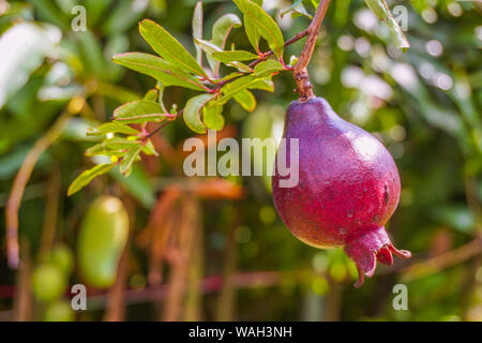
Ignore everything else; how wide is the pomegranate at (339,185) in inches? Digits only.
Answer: 2.7
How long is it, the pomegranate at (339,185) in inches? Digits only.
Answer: 3.9
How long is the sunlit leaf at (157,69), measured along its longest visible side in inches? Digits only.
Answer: 2.1
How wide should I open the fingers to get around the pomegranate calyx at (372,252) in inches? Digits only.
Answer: 0.9
